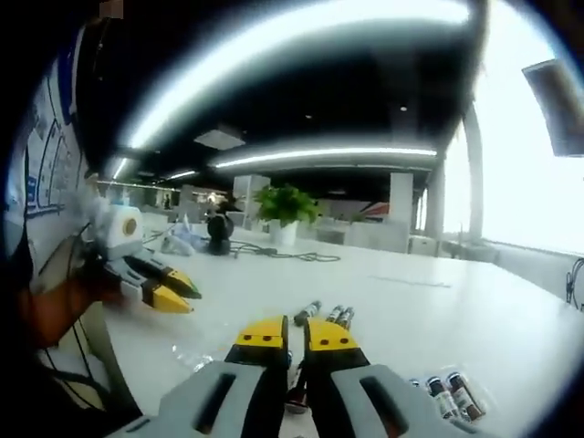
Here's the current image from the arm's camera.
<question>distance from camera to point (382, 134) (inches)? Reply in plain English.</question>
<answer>In this image, the depth of point (382, 134) is roughly 127.5 inches.</answer>
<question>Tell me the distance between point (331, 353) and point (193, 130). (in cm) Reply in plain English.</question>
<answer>As the crow flies, point (331, 353) to point (193, 130) is 461.3 centimetres.</answer>
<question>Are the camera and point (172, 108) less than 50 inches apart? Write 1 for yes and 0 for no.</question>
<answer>0</answer>
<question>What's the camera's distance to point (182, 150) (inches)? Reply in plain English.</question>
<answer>The range from the camera to point (182, 150) is 165.3 inches.</answer>
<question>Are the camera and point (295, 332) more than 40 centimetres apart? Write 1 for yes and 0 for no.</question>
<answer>0</answer>
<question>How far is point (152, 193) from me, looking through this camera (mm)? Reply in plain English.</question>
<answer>The camera sees point (152, 193) at a depth of 4331 millimetres.</answer>
